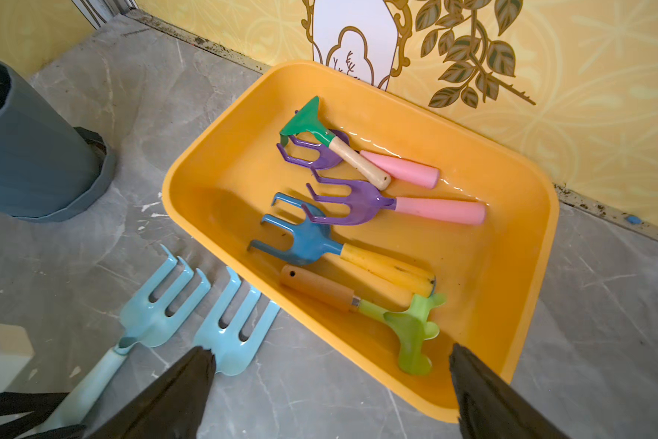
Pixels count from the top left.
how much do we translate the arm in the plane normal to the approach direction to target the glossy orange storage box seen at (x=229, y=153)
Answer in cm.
12.3 cm left; 1.1 cm up
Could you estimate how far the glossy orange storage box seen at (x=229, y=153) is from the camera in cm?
32.3 cm
